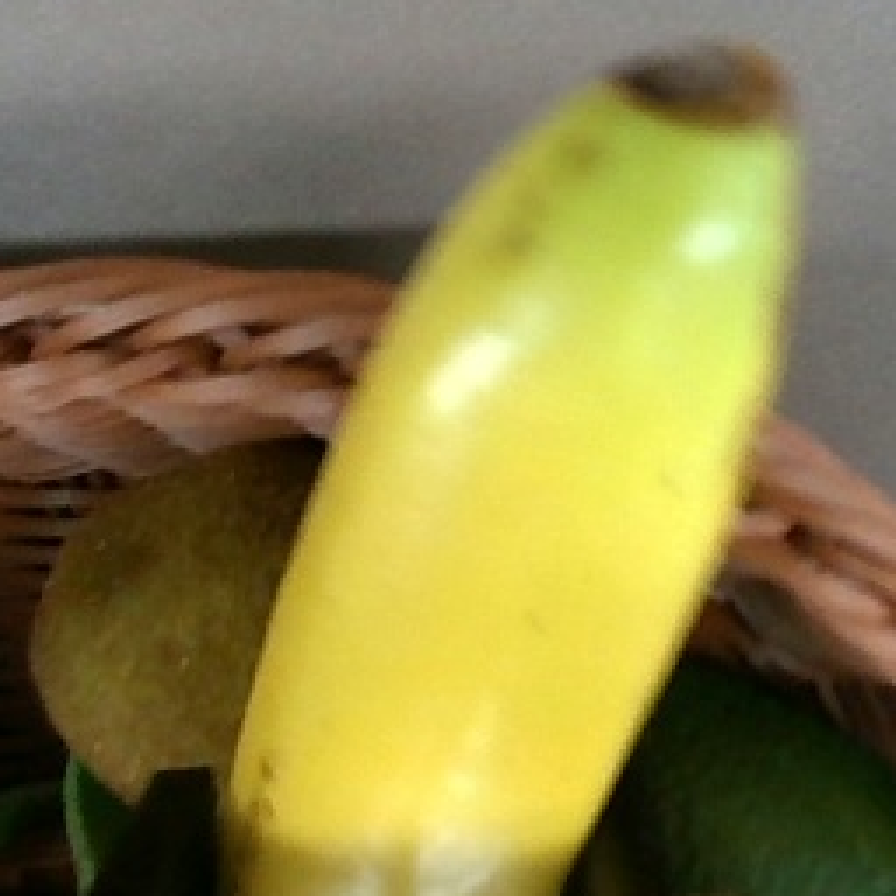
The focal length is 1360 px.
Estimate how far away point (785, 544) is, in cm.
15.3
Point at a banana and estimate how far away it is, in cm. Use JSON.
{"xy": [495, 617], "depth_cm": 12.2}
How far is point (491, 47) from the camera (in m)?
0.209
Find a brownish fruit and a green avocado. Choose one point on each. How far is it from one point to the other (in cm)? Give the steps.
Brownish fruit: at (166, 617), depth ≈ 17.0 cm
Green avocado: at (810, 810), depth ≈ 16.3 cm
Offset across the image ≈ 8.2 cm
Depth offset = 17.0 − 16.3 = 0.7 cm
Total distance = √(offset across the image² + depth offset²) = √(8.2² + 0.7²) = 8.2 cm
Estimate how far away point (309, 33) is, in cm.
21.2
